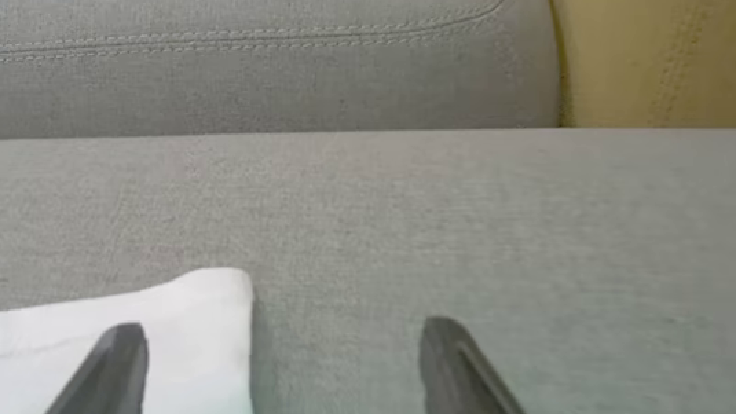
How much farther off is point column 35, row 161 than point column 161, row 259 (mm)? Return JSON. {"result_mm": 49}
Distance of point column 263, row 215 from the lens (mm)? Return JSON. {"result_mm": 212}
Which of the two, point column 110, row 383 or point column 165, row 184, is further from the camera? Return JSON. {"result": "point column 165, row 184"}
For point column 648, row 355 and point column 533, row 161, which is farther from the camera? Return JSON. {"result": "point column 533, row 161"}
Quick check: how far is point column 533, row 161 from point column 161, row 259 (mm)? Return JSON. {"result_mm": 127}
